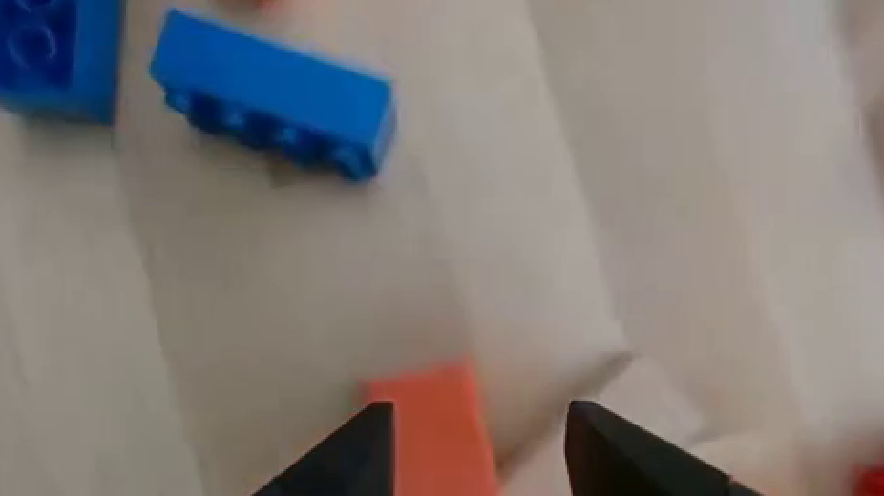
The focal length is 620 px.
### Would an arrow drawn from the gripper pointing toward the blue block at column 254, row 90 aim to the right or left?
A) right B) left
B)

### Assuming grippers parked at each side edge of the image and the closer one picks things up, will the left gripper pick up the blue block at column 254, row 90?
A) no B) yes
B)

